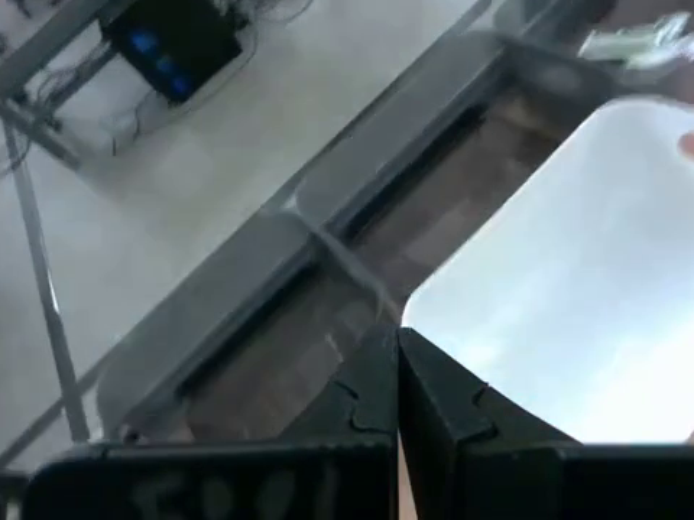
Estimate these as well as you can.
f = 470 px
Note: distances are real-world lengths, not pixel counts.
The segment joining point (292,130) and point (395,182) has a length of 174.1 centimetres.
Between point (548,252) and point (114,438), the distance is 32.4 centimetres.
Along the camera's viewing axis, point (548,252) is 32.0 centimetres out.
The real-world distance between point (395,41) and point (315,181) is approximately 195.4 centimetres.
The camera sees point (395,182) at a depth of 40.4 centimetres.
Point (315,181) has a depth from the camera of 35.3 centimetres.
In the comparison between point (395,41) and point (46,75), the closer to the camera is point (395,41).
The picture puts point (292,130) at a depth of 204.9 centimetres.
